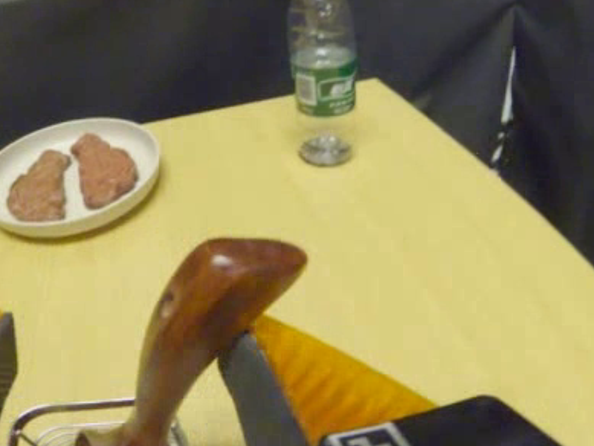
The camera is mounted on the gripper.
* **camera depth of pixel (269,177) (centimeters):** 48.2
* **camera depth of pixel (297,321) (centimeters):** 34.6
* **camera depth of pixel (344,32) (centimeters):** 40.4
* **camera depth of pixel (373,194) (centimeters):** 45.3
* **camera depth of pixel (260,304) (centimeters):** 12.6
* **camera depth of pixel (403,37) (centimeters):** 75.7
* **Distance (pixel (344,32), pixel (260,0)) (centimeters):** 29.9
